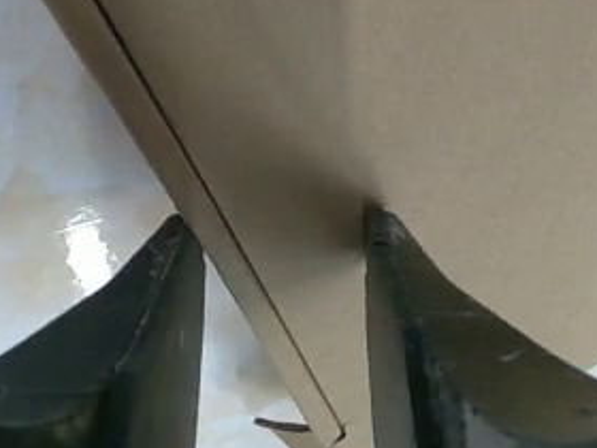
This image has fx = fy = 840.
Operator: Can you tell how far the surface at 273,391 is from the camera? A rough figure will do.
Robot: Somewhere near 0.21 metres.
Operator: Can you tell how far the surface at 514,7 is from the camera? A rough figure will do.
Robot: Somewhere near 0.14 metres.
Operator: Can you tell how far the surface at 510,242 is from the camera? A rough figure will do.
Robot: Somewhere near 0.17 metres.
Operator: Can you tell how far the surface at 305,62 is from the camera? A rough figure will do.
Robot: Somewhere near 0.13 metres.
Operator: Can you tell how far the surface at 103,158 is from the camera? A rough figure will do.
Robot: Somewhere near 0.15 metres.
